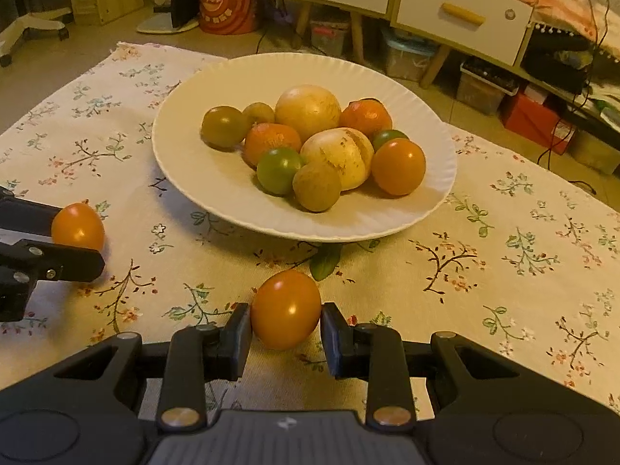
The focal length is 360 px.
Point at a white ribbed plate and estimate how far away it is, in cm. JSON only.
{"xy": [217, 181], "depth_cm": 20.7}
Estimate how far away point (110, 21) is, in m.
1.355
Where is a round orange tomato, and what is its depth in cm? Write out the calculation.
Location: (287, 305)
Edges: (255, 334), (316, 285)
Apparent size = √((316 - 255)² + (334 - 285)²) = 78 px
Actual size ≈ 3.0 cm
Depth = focal length × actual size / apparent size = 360 × 3.0 / 78 = 13.8 cm
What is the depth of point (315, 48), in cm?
107.9
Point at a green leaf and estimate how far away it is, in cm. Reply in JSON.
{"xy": [327, 257], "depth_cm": 21.4}
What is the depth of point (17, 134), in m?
0.276
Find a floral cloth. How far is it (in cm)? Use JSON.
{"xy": [525, 266], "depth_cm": 21.2}
